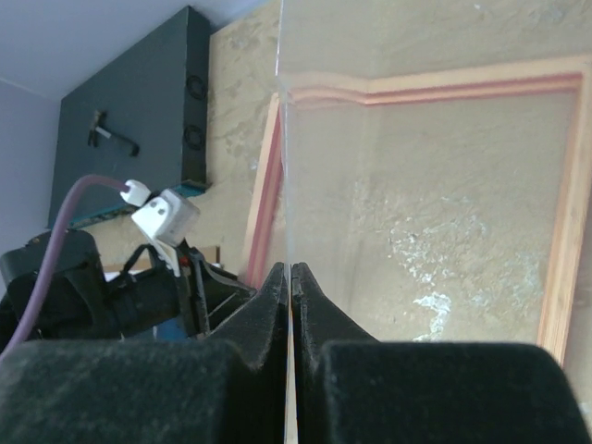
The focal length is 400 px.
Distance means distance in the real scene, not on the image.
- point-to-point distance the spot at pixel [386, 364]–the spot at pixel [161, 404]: 2 centimeters
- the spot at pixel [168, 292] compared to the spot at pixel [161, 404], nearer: the spot at pixel [161, 404]
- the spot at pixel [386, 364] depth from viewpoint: 3 centimeters
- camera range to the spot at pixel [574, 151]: 31 centimeters
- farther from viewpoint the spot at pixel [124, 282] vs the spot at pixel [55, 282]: the spot at pixel [124, 282]
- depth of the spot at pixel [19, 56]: 75 centimeters
